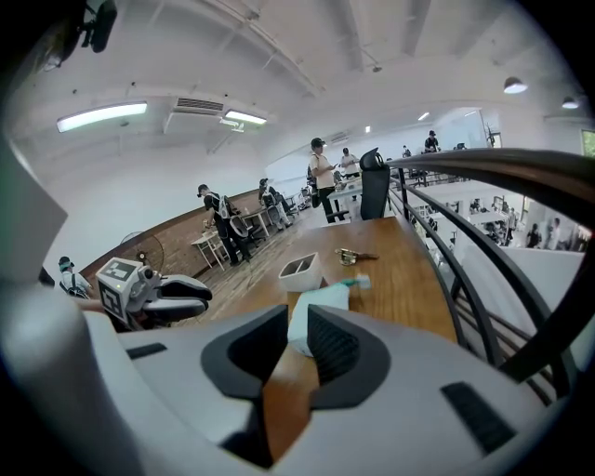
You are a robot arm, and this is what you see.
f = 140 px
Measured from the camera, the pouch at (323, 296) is 31.6 centimetres away.
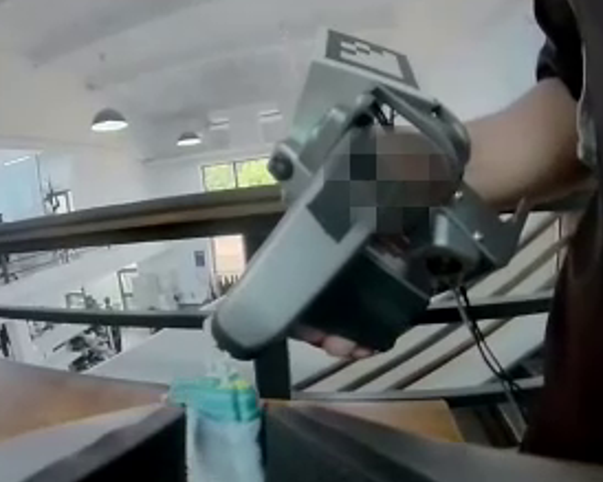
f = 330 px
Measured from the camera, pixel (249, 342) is 10.8 centimetres away.
